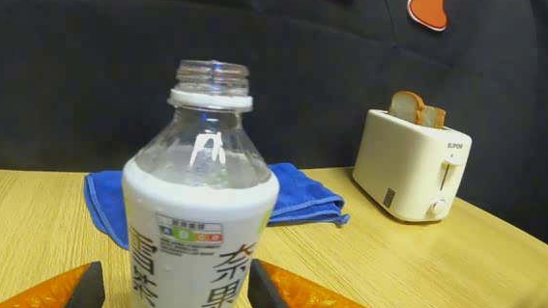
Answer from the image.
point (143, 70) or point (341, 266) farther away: Point (143, 70)
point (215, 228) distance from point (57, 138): 447 millimetres
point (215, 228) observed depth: 102 millimetres
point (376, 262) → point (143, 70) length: 454 millimetres
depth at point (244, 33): 459 millimetres
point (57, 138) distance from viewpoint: 405 millimetres
